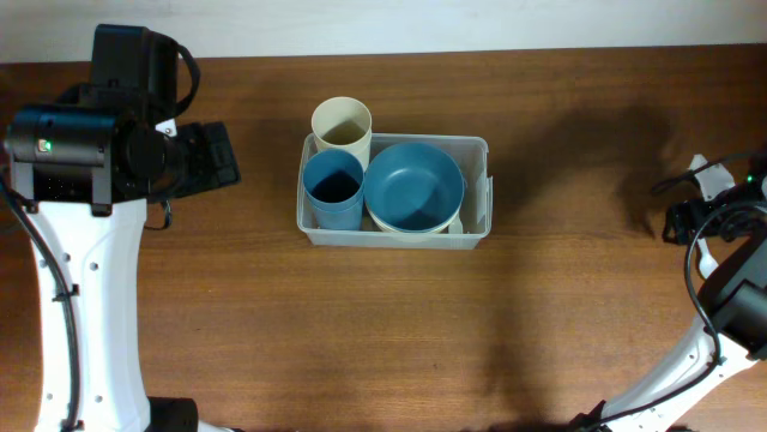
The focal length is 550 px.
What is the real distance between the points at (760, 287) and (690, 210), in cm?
34.1
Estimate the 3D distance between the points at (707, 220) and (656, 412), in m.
0.36
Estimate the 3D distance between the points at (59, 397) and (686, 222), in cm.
86.7
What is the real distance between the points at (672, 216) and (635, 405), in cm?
35.6
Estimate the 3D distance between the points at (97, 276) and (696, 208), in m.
0.84
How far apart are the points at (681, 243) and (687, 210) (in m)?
0.05
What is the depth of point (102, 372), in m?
0.37
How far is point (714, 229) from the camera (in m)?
0.84
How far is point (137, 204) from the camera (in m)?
0.39
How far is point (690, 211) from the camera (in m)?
0.86
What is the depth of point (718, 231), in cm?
84.4
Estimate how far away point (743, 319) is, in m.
0.56
